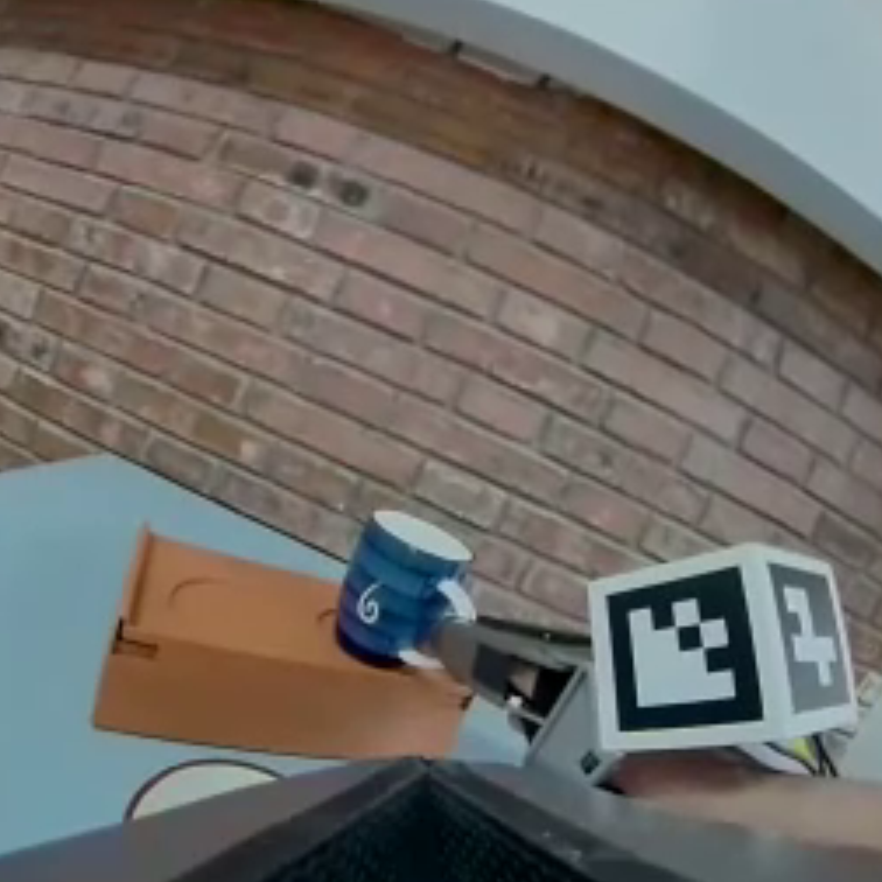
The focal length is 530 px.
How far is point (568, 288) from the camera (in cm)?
59.9
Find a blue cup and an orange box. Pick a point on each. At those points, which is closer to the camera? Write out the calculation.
Blue cup: at (397, 593), depth ≈ 32.0 cm
Orange box: at (229, 656), depth ≈ 28.2 cm
Compare the depths: 28.2 < 32.0
Closer: orange box
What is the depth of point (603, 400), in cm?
62.3
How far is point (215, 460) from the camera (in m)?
0.669
